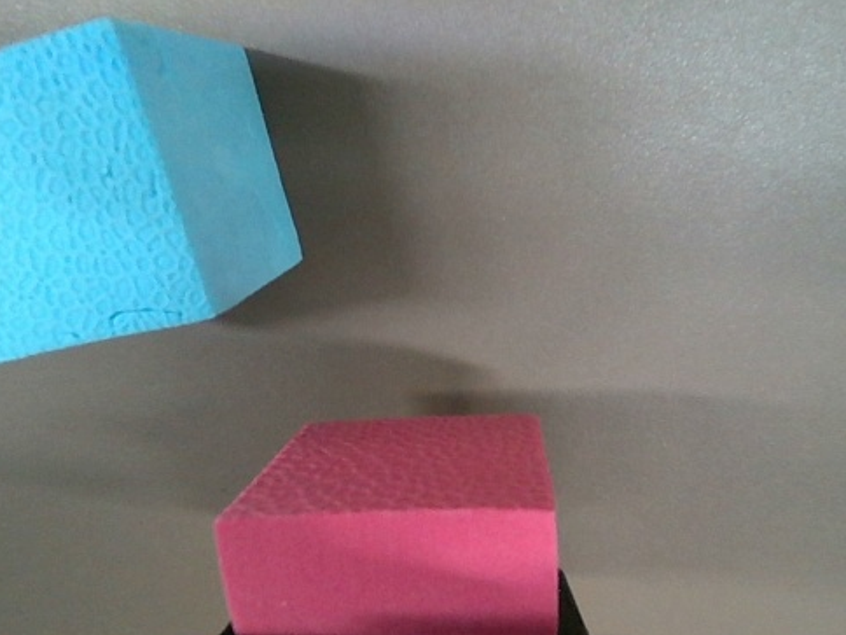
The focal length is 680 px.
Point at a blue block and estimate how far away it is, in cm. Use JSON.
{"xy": [91, 189], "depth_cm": 13.0}
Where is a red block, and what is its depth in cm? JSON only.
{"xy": [395, 558], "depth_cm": 10.8}
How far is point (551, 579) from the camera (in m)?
0.108
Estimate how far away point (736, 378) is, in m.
0.198
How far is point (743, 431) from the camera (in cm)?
20.3
